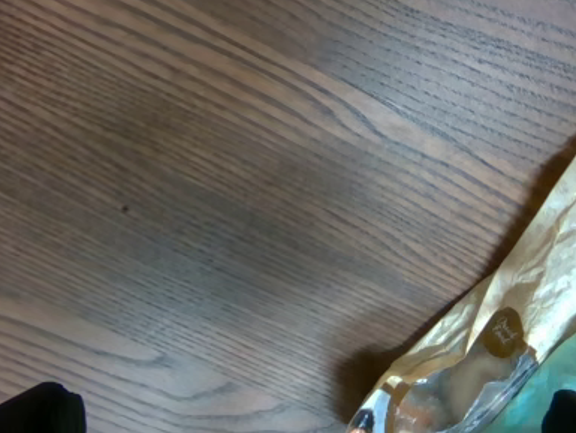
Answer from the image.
[request] what depth is the surface at x=479, y=53 at
(in cm) Number only.
[reply] 21.6
[request] Distance of the surface at x=430, y=325 from the lens? (in cm) Number only.
[reply] 24.5
[request] Of the two, the surface at x=53, y=378 and the surface at x=513, y=285, which is closest to the camera?
[reply] surface at x=513, y=285
[request] What depth would a depth sensor at the camera report for the surface at x=353, y=265? (in cm) Number only.
[reply] 24.0
[request] Roughly how far is the surface at x=479, y=53 from the surface at x=513, y=285 in the actual scene? (in cm) Number only.
[reply] 10.6
[request] In this picture, how far from the camera is the surface at x=108, y=235? (in cm) Number only.
[reply] 24.0
[request] Checking: how far is the surface at x=84, y=237 from my camera right now? (in cm) Number only.
[reply] 24.1
